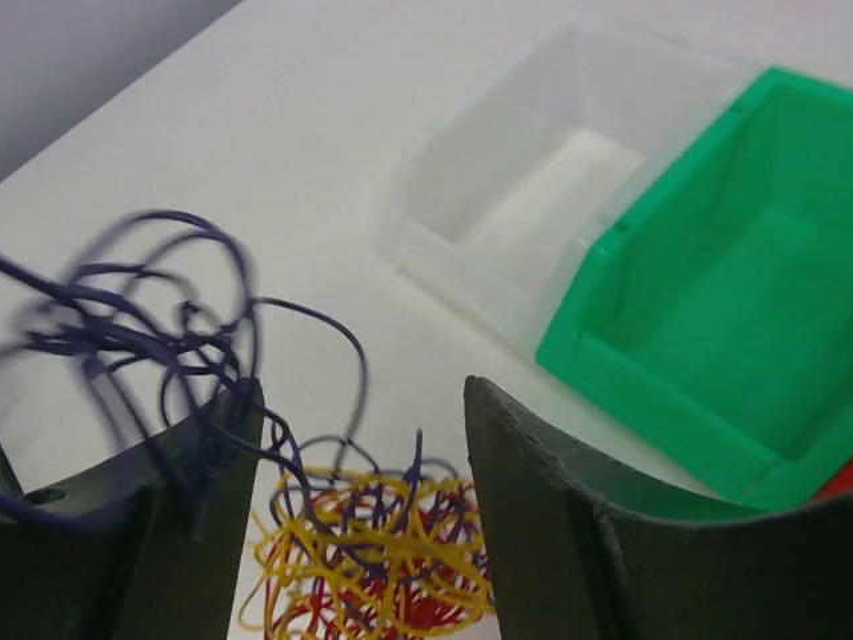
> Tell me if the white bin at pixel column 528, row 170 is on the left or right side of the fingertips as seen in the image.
right
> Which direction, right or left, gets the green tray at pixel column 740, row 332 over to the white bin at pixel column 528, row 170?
left
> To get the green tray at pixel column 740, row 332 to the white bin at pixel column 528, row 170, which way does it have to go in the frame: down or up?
up
